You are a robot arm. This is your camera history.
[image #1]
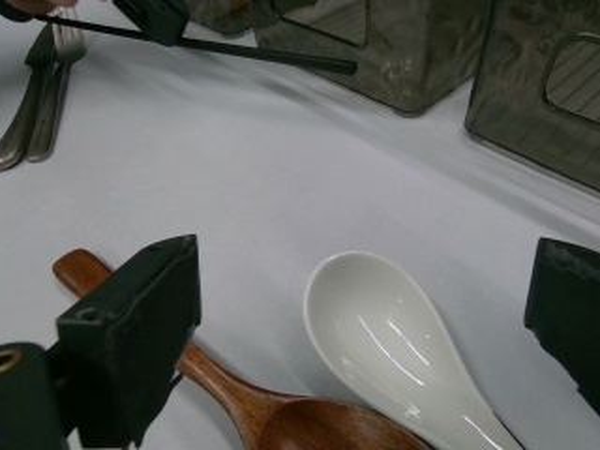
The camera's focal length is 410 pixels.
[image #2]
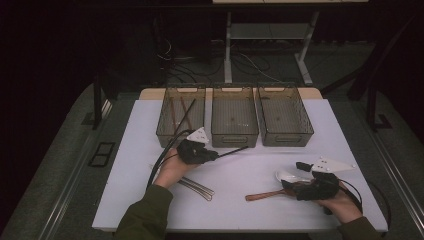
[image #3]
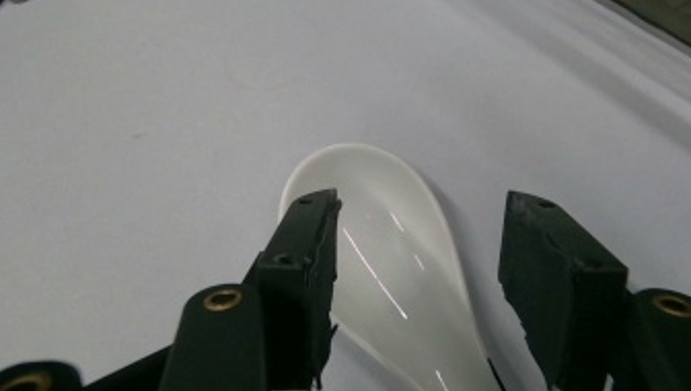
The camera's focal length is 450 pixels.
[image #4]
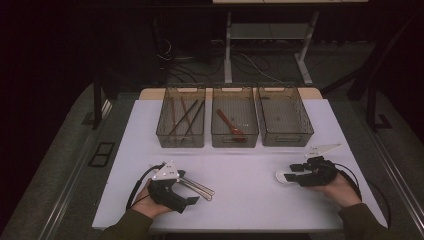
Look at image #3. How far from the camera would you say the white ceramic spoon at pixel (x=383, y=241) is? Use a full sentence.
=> Seen from the camera, the white ceramic spoon at pixel (x=383, y=241) lies at a depth of 11.0 cm.
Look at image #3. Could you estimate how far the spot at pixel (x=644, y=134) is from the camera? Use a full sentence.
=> From the look of it, the spot at pixel (x=644, y=134) is 12.8 cm from the camera.
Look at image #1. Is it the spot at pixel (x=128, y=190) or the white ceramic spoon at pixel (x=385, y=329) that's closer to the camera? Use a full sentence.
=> For the spot at pixel (x=128, y=190) versus the white ceramic spoon at pixel (x=385, y=329), closer to the camera is the white ceramic spoon at pixel (x=385, y=329).
